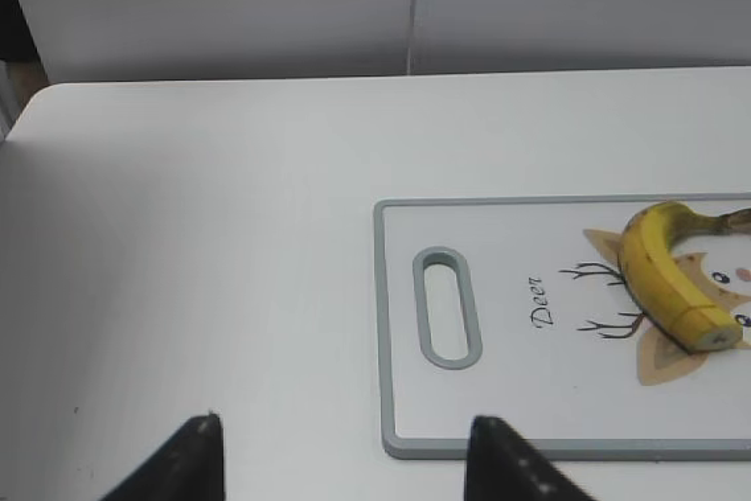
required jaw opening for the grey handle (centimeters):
4
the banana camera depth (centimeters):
41
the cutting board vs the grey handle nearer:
cutting board
